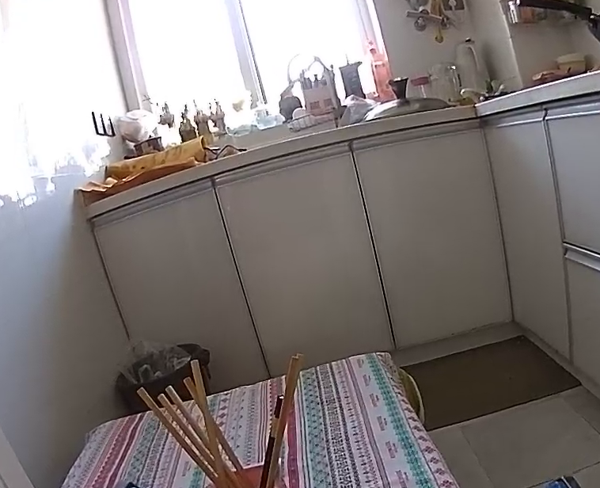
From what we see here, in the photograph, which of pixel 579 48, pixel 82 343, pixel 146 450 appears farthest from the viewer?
pixel 579 48

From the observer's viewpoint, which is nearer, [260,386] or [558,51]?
[260,386]

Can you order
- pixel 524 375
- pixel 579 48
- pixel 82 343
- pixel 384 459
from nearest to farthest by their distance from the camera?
pixel 384 459 → pixel 82 343 → pixel 524 375 → pixel 579 48

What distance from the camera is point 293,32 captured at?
6.462 ft

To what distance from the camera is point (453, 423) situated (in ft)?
3.724

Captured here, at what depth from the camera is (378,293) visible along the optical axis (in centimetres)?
144.3

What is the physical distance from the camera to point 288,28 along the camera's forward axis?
1968 mm

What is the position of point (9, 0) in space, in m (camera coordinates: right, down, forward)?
(-0.799, -0.719, 1.054)

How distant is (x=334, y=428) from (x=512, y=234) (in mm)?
909

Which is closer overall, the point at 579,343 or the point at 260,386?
the point at 260,386

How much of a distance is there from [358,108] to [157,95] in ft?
2.858

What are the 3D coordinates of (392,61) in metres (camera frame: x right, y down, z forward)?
(0.349, -0.753, 1.862)

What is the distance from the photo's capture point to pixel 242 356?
1466mm

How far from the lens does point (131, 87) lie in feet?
6.526

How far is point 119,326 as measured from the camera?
1410mm

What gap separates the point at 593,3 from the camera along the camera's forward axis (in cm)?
133.1

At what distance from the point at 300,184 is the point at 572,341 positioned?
85.0cm

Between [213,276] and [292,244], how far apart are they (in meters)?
0.251

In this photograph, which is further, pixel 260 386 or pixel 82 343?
pixel 82 343

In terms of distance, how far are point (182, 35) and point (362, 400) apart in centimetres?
182.1

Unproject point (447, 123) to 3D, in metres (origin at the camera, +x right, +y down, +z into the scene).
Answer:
(0.420, -0.369, 1.368)

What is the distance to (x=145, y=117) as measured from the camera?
189.8 cm

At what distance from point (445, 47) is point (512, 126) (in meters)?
0.836
